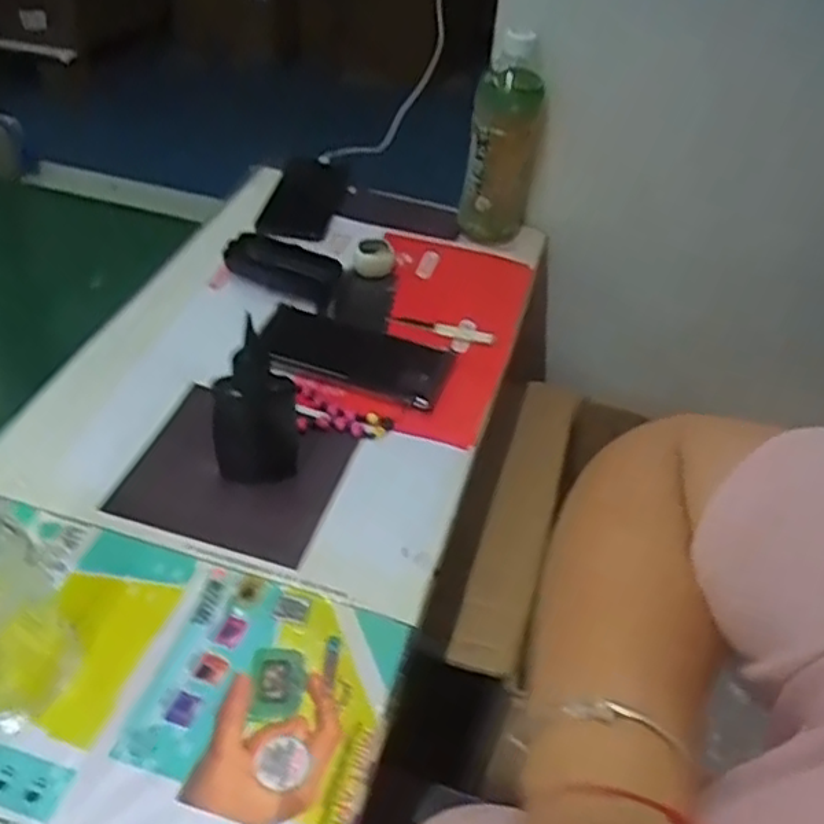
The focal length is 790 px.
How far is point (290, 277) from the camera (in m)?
0.729
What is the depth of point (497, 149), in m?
0.741
